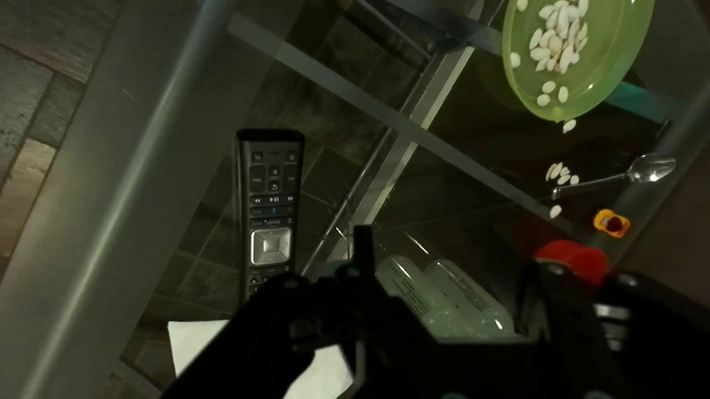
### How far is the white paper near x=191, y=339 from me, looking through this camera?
37 cm

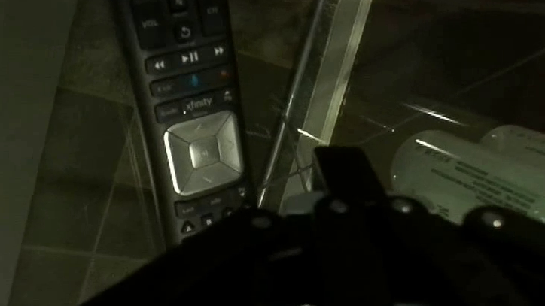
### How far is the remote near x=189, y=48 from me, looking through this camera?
22 cm

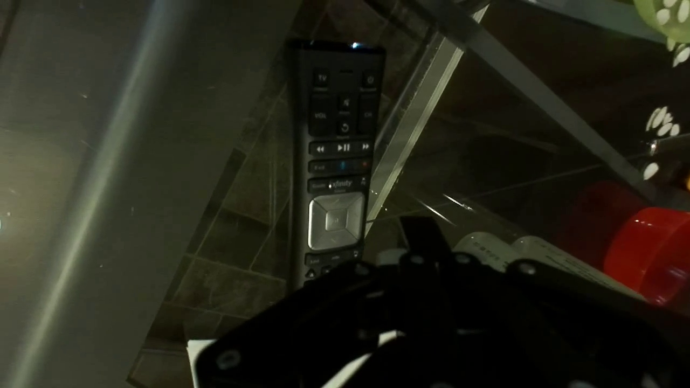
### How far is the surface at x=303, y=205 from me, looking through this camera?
21 cm

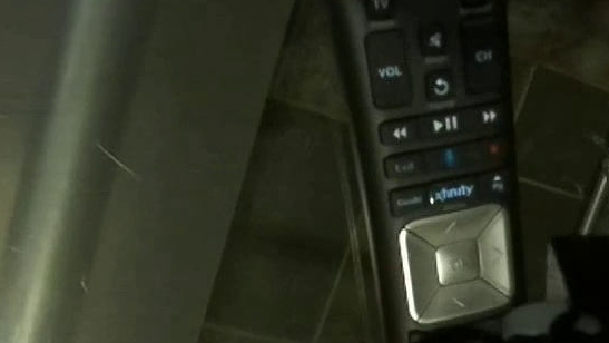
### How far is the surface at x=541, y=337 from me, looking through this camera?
13 cm

